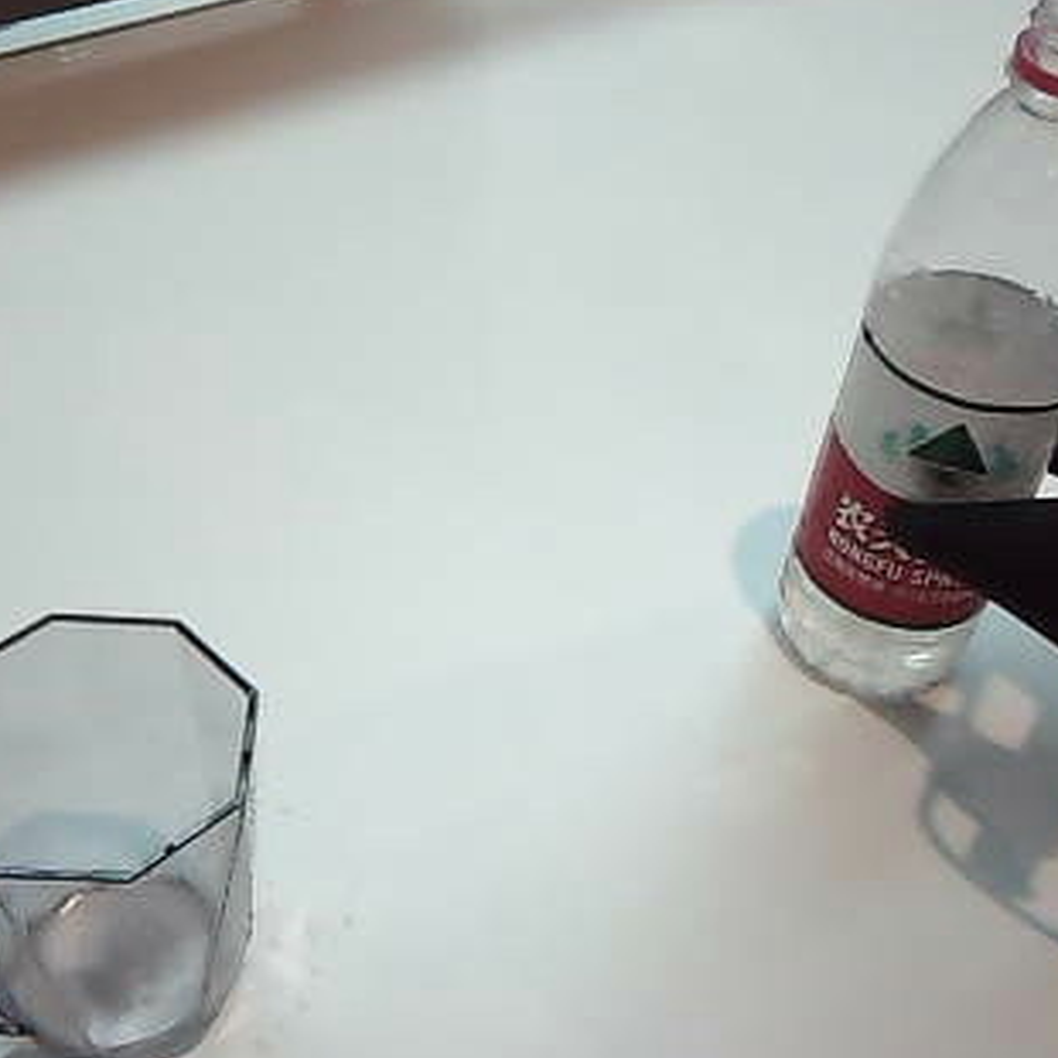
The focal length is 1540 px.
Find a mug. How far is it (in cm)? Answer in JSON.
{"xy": [39, 919], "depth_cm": 34.4}
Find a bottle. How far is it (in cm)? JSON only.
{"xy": [994, 295], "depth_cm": 40.2}
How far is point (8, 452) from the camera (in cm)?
57.6
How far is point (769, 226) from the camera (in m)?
0.710
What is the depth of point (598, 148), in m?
0.750
